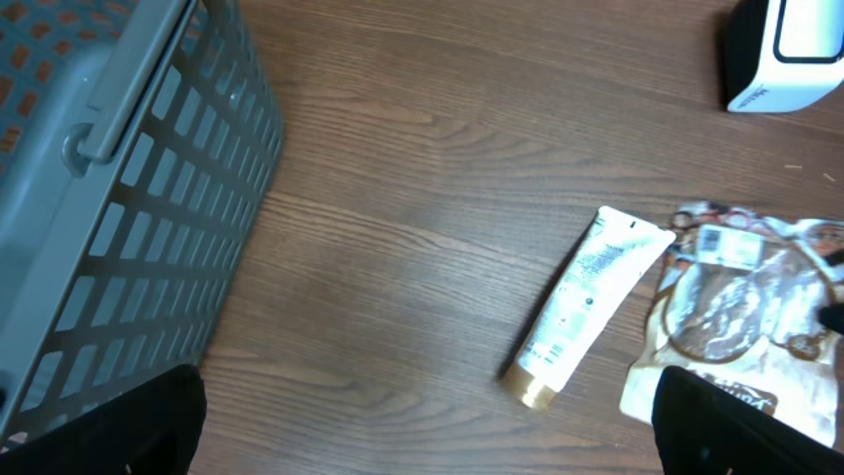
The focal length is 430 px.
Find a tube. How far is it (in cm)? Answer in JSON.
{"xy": [625, 243], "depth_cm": 41.0}
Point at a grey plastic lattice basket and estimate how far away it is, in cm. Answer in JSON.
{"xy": [141, 116], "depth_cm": 19.0}
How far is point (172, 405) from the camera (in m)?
0.082
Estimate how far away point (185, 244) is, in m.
0.294
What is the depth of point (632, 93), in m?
0.471
